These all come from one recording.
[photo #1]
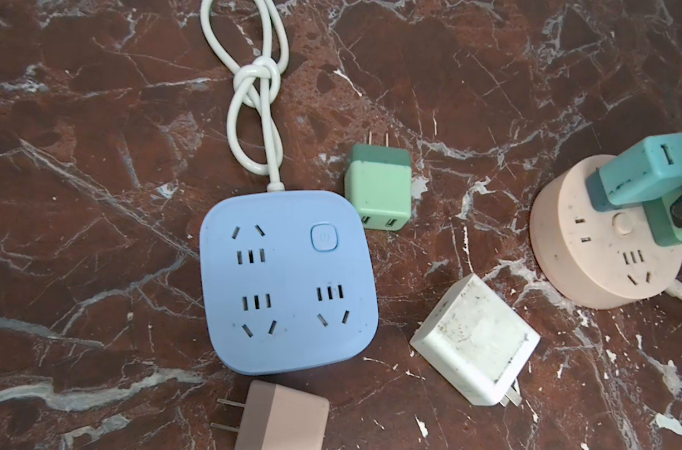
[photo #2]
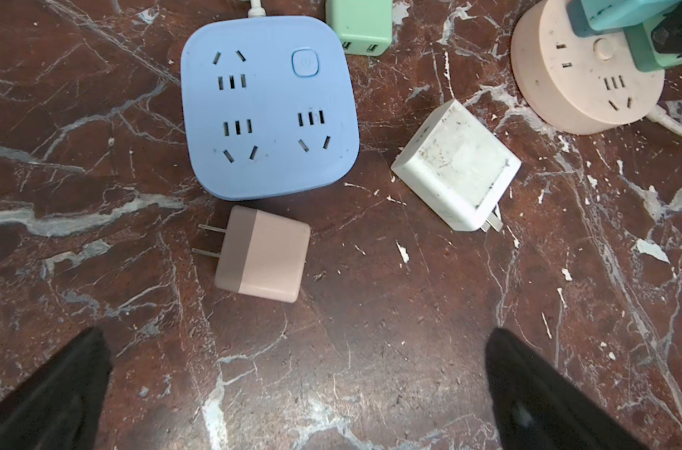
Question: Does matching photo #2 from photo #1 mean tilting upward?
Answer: no

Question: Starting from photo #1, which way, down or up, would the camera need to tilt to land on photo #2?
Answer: down

